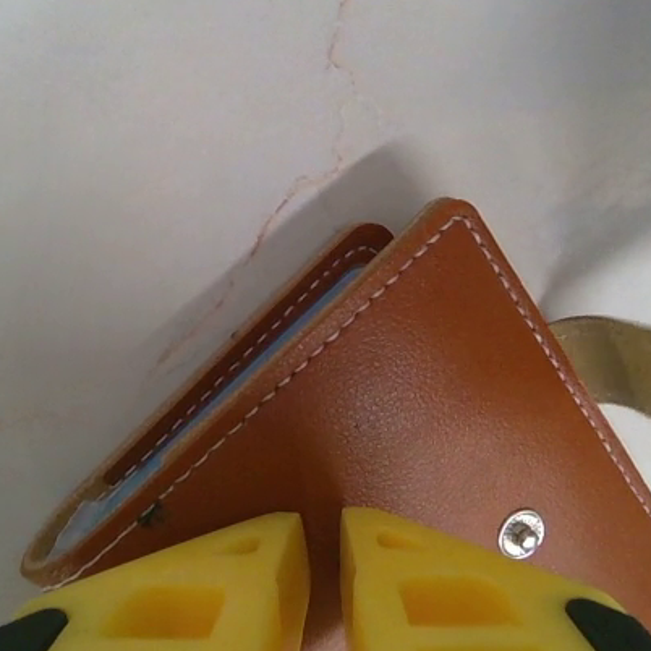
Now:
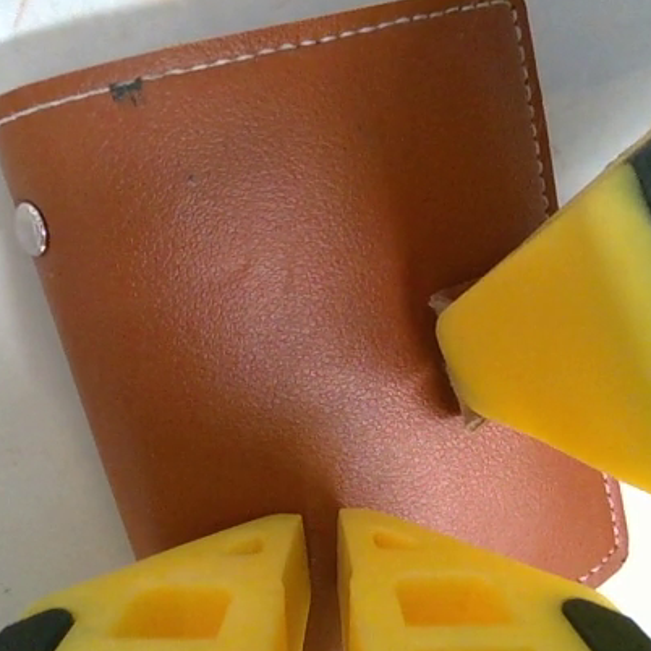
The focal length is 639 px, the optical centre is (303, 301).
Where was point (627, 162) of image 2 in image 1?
moved
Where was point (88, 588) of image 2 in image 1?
on the gripper
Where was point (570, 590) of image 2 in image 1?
on the gripper
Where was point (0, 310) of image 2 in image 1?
out of view
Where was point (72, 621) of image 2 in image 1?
on the gripper
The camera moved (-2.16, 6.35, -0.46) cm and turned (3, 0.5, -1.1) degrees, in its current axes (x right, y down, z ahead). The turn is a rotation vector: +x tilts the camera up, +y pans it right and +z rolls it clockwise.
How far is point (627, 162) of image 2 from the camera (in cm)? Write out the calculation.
Same point in image 1: it moved, so can't triangulate
Depth by eye ≈ 5.6 cm
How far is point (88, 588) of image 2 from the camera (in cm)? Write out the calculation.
Same point in image 1: it moves with the camera, so can't triangulate
Depth by eye ≈ 6.7 cm
